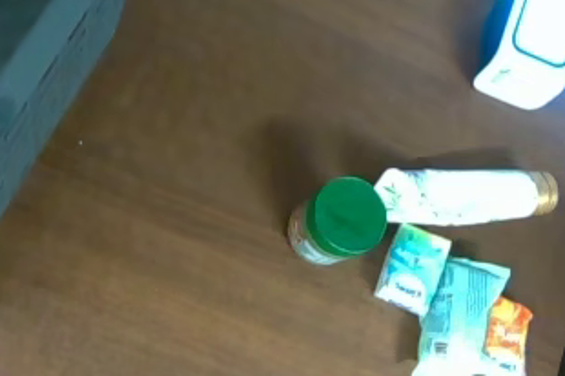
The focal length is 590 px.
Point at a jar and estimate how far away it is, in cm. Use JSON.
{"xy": [338, 221], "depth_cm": 50.1}
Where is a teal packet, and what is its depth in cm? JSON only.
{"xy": [420, 249], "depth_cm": 56.2}
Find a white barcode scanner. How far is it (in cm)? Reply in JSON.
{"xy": [533, 33], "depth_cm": 64.0}
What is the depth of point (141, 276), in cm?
52.4
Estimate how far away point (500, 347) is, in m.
0.549
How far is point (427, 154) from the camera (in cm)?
64.1
